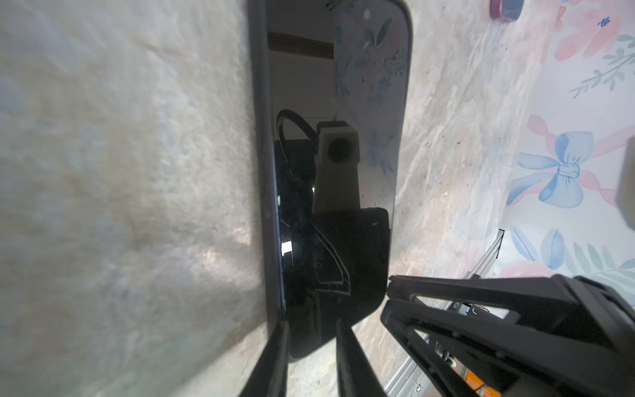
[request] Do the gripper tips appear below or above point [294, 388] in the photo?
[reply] above
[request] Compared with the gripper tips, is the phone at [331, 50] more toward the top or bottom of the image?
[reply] top
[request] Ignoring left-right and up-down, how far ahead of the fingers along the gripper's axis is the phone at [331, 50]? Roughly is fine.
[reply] 4 cm
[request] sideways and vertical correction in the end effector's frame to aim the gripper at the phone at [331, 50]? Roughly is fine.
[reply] 1 cm right, 10 cm up
